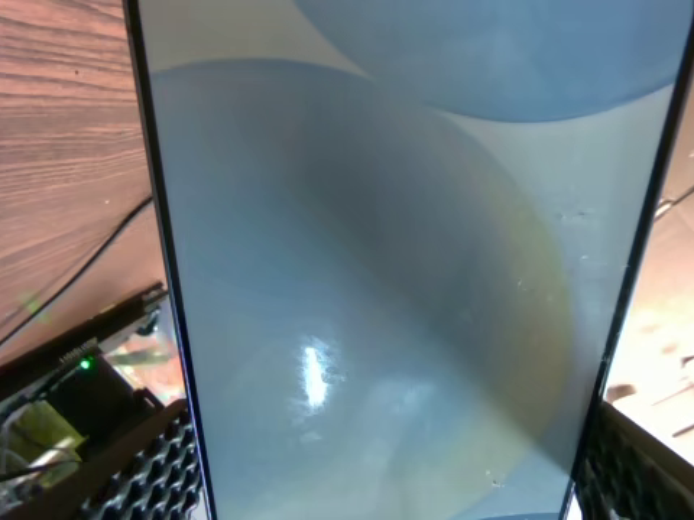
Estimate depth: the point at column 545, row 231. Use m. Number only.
0.068
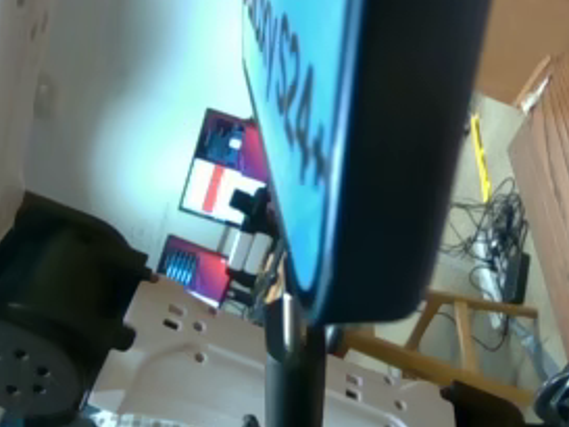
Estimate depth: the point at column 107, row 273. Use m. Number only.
0.366
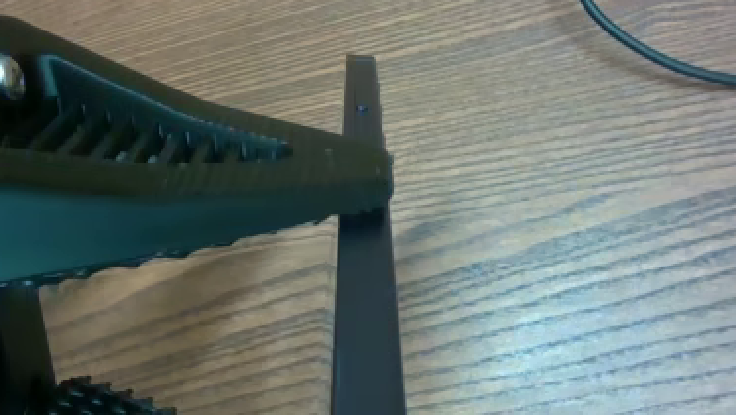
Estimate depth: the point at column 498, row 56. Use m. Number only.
0.327
